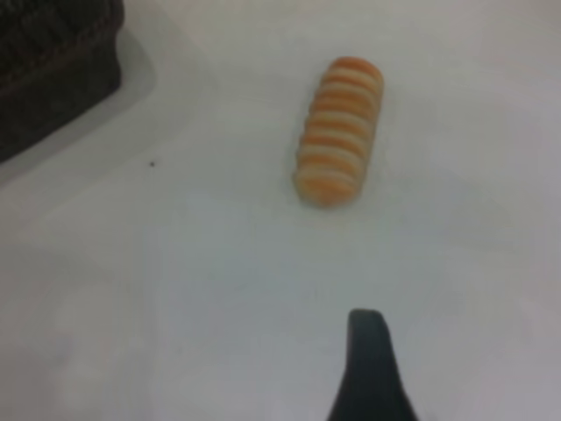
Q1. What's the overall length of the bread (inches)? Digits only.
A1. 5.6

Q2. Need depth of the bread from the camera. In inches, please. Digits only.
A2. 18.2

Q3. How wide should I open the fingers to get around the bread (inches)? Digits only.
A3. 2.5

